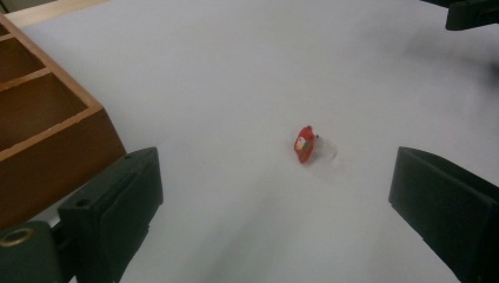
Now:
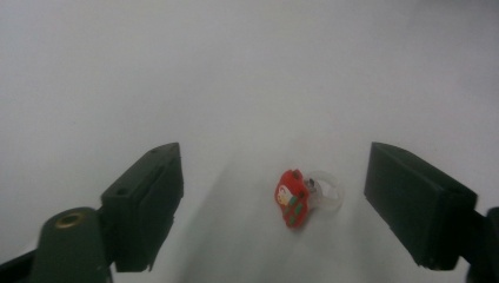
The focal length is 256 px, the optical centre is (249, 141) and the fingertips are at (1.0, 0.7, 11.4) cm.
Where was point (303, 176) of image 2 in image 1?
[313, 129]
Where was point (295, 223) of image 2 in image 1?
[306, 158]
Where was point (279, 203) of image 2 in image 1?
[296, 149]
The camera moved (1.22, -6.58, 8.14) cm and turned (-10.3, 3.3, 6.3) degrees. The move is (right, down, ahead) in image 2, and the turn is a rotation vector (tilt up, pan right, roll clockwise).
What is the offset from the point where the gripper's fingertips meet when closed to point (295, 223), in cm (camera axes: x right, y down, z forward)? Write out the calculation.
In image 1: (306, 158)
Lens distortion: small
Without the rotation = (306, 158) rotated by (10.3, -3.3, -6.3) degrees = (290, 106)
Shift in y = 106 − 223 = -117 px
Pixels from centre = 106 − 141 = -35 px
Depth = (focal length × move down − pixels from centre × move ahead) / shift = (256 × (-6.58) − (-35) × 8.14) / (-117) = (-1684.48 − (-284.9)) / (-117) = -1399.58 / (-117) = 12.0 cm
Right of the camera = (x − centre x) × depth / focal length = (295 − 249) × 12.0 / 256 = 2.2 cm
Down from the camera = (y − centre y) × depth / focal length = (223 − 141) × 12.0 / 256 = 3.8 cm
From the fingertips = (right, down, depth) − fingertips = (2.2, 3.8, 12.0) − (1.0, 0.7, 11.4) = (1.2, 3.1, 0.6) cm
Would closing now pinch that exact spot? no
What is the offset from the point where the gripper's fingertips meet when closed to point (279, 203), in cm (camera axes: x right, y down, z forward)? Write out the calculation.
In image 1: (296, 149)
Lens distortion: small
Without the rotation = (296, 149) rotated by (10.3, -3.3, -6.3) degrees = (279, 98)
Shift in y = 98 − 203 = -105 px
Pixels from centre = 98 − 141 = -43 px
Depth = (focal length × move down − pixels from centre × move ahead) / shift = (256 × (-6.58) − (-43) × 8.14) / (-105) = (-1684.48 − (-350.02)) / (-105) = -1334.46 / (-105) = 12.7 cm
Right of the camera = (x − centre x) × depth / focal length = (279 − 249) × 12.7 / 256 = 1.5 cm
Down from the camera = (y − centre y) × depth / focal length = (203 − 141) × 12.7 / 256 = 3.1 cm
From the fingertips = (right, down, depth) − fingertips = (1.5, 3.1, 12.7) − (1.0, 0.7, 11.4) = (0.5, 2.4, 1.3) cm
Would closing now pinch that exact spot? no
